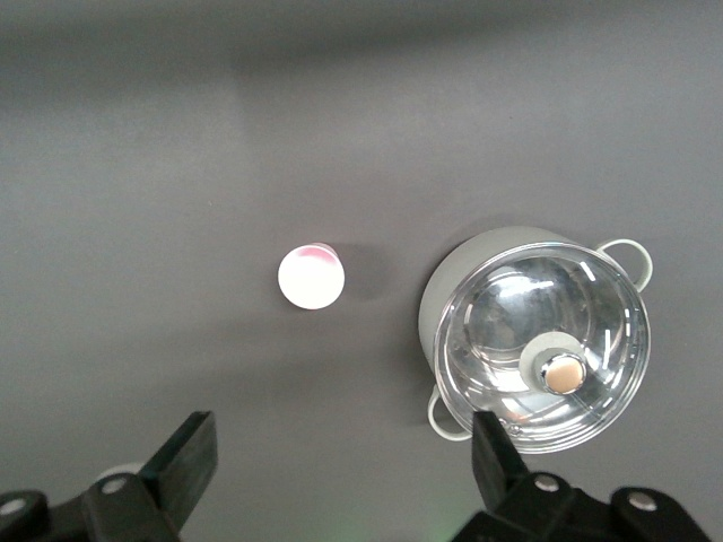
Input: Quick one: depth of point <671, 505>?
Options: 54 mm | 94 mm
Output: 94 mm
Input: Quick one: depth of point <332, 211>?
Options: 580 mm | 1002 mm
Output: 580 mm
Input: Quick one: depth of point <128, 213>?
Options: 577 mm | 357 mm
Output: 577 mm
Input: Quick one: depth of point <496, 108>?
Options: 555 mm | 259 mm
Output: 555 mm
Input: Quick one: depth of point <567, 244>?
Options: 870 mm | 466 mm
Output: 466 mm
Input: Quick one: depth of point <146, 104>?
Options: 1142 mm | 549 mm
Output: 549 mm
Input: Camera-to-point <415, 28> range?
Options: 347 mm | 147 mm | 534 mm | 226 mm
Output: 534 mm
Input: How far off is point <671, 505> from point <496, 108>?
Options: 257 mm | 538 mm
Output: 538 mm
